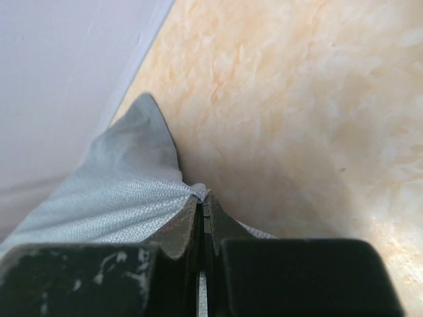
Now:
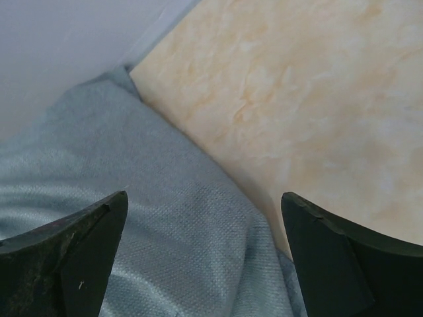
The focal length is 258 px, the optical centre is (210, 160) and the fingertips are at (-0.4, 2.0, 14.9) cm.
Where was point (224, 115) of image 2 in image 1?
[203, 100]
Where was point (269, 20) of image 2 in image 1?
[219, 13]
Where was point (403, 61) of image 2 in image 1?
[321, 9]
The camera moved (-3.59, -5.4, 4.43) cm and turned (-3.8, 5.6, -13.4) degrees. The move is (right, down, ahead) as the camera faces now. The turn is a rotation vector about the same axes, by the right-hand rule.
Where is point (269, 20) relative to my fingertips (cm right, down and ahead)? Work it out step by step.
Match in image 1: (219, 13)
Lens distortion: small
Without the rotation = (219, 13) rotated by (3.8, -5.6, 13.4) degrees = (231, -6)
Parallax in x = 231 - 269 = -38 px
Pixels from centre = 231 - 210 = 21 px
Depth = (focal length · move right - pixels from centre · move ahead) / parallax = (258 · (-3.59) - 21 · 4.43) / (-38) = (-926.22 - 93.03) / (-38) = -1019.25 / (-38) = 26.8 cm
Right of the camera ≈ 6.3 cm
Down from the camera ≈ -14.8 cm
From the fingertips = (right, down, depth) - fingertips = (6.3, -14.8, 26.8) - (-0.4, 2.0, 14.9) = (6.7, -16.8, 11.9) cm
Would closing now pinch that exact spot? no
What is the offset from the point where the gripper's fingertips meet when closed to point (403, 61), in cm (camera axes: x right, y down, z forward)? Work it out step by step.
Match in image 1: (321, 9)
Lens distortion: small
Without the rotation = (321, 9) rotated by (3.8, -5.6, 13.4) degrees = (329, 20)
Parallax in x = 329 - 403 = -74 px
Pixels from centre = 329 - 210 = 119 px
Depth = (focal length · move right - pixels from centre · move ahead) / parallax = (258 · (-3.59) - 119 · 4.43) / (-74) = (-926.22 - 527.17) / (-74) = -1453.39 / (-74) = 19.6 cm
Right of the camera ≈ 15.1 cm
Down from the camera ≈ -7.7 cm
From the fingertips = (right, down, depth) - fingertips = (15.1, -7.7, 19.6) - (-0.4, 2.0, 14.9) = (15.5, -9.7, 4.7) cm
Would closing now pinch that exact spot? no
